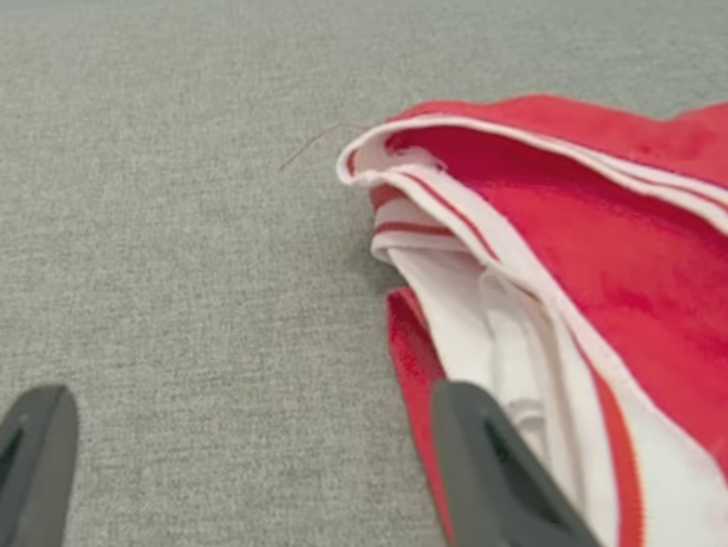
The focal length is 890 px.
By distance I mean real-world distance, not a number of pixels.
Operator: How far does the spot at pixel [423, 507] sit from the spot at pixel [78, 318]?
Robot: Approximately 9.6 centimeters.
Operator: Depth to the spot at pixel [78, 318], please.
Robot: Approximately 21.3 centimeters.
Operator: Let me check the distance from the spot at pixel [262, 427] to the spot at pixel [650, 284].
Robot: Approximately 8.2 centimeters.
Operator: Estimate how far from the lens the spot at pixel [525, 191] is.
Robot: Approximately 19.9 centimeters.
